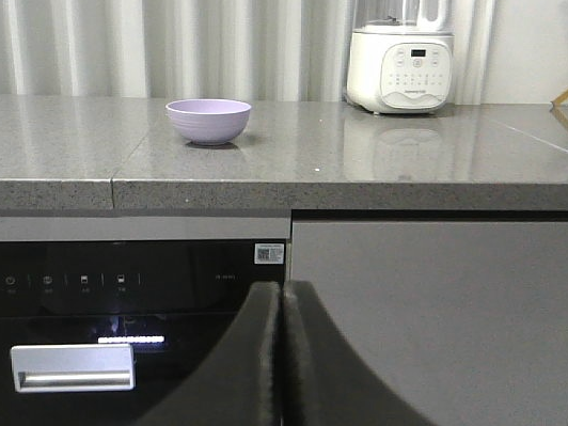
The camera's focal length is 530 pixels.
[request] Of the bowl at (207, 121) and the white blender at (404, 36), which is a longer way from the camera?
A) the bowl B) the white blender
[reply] B
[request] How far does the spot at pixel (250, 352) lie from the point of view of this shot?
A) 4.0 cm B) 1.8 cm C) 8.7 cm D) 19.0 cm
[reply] C
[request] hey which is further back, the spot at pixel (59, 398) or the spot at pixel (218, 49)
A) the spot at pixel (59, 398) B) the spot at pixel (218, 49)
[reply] B
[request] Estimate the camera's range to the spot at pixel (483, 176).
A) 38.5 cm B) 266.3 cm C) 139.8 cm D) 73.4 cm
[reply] D
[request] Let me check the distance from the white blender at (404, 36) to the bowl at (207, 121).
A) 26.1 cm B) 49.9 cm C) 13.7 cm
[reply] B
